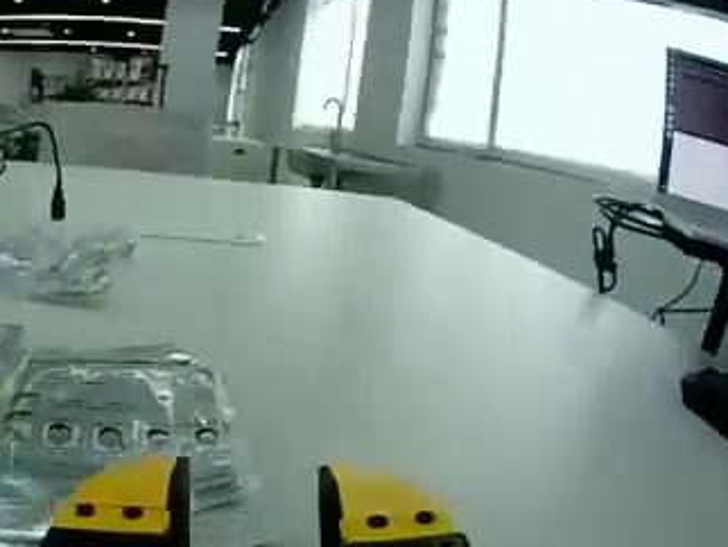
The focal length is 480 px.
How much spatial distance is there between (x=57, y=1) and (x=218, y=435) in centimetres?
560.5

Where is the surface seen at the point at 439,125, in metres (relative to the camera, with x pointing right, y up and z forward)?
(0.366, 0.673, 2.129)

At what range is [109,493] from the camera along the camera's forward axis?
0.265 feet

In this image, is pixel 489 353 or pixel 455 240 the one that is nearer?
pixel 489 353

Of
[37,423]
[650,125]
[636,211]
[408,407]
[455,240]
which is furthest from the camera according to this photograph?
[650,125]

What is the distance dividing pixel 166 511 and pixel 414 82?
237.1 centimetres

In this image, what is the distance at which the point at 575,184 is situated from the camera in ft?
4.355

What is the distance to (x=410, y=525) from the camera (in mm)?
84

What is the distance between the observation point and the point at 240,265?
1.518 feet

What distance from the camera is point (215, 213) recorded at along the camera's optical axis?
67.3cm

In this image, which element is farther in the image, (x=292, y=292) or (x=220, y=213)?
(x=220, y=213)

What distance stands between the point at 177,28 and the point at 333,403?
17.705 ft

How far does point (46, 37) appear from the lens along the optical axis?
3.828 metres

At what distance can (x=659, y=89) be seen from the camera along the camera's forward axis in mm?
1033

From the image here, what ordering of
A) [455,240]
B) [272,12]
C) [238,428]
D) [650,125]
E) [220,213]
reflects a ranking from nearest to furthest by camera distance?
[238,428], [220,213], [455,240], [650,125], [272,12]

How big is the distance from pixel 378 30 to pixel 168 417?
2.724 metres

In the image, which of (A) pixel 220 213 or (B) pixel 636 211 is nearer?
(B) pixel 636 211

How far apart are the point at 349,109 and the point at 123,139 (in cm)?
219.4

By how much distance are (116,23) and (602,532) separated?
5531 millimetres

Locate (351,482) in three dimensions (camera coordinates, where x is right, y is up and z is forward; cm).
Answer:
(-0.1, -4.7, 10.0)

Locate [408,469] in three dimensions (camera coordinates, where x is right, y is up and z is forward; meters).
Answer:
(0.024, -0.094, 0.218)

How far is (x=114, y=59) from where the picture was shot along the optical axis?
425.0cm

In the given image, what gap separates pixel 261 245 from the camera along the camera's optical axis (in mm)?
549
